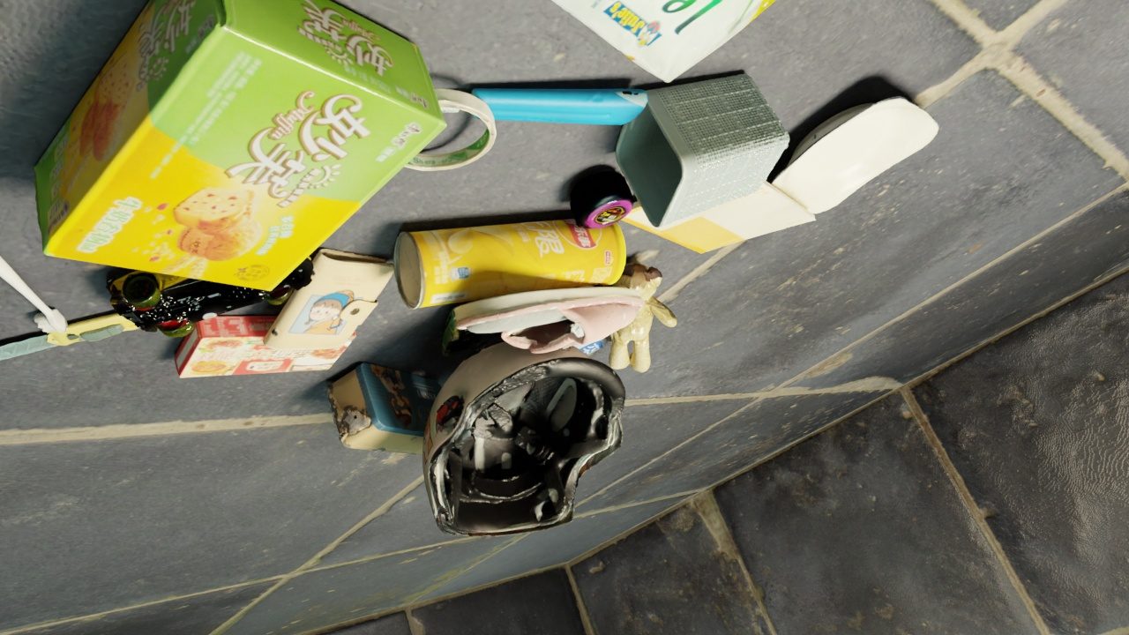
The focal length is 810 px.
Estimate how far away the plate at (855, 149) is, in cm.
85.2
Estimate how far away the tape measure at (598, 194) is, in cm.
75.3
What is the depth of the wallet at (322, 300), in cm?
74.4
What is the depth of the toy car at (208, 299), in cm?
64.7
